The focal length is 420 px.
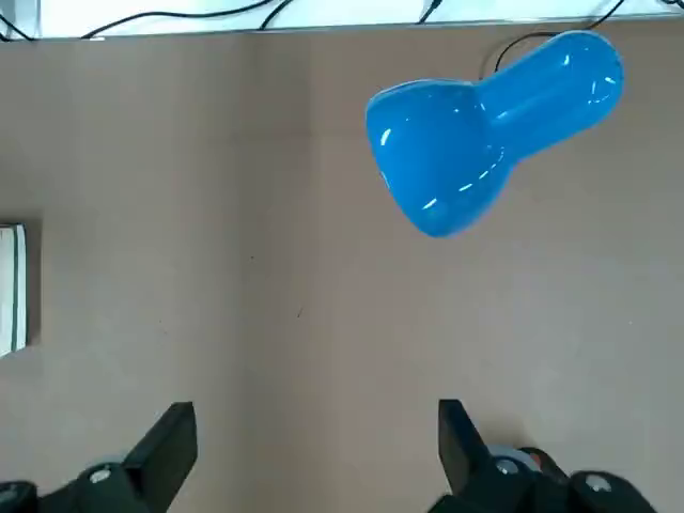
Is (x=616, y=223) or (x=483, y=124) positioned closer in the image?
(x=483, y=124)

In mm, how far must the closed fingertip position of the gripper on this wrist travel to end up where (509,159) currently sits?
180

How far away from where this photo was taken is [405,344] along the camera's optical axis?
21.93 inches

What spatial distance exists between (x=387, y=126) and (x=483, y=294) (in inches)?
14.76

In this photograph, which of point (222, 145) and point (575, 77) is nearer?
point (575, 77)

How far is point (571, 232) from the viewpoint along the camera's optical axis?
1.798 feet

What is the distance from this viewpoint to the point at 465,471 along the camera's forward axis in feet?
0.346

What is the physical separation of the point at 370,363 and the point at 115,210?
403 millimetres

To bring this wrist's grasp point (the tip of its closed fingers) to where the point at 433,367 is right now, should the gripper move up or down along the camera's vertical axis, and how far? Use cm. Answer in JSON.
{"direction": "down", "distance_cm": 9.2}

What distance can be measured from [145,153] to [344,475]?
514 millimetres

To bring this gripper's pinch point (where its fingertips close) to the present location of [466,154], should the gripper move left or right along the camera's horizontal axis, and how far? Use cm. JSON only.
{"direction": "right", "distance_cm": 7.9}

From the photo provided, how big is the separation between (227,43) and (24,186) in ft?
1.109

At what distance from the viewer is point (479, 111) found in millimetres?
233

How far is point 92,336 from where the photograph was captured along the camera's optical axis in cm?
56.4

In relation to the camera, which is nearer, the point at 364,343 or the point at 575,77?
the point at 575,77

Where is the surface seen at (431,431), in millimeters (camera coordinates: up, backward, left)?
(-235, -560, -119)

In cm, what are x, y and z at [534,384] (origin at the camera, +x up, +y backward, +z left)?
(-17.0, -55.5, -25.8)

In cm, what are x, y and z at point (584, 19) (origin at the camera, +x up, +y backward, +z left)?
(31.5, -54.2, -31.8)

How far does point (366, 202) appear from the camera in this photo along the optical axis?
55.2 cm

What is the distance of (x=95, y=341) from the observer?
56.4cm

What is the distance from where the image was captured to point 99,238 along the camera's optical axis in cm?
56.0

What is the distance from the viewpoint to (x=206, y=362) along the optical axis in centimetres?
56.2

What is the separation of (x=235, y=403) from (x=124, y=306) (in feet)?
0.662

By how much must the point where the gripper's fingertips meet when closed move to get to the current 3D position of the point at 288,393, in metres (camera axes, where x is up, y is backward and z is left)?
(-0.129, -0.406, 0.067)

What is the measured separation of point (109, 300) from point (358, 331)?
13.48 inches
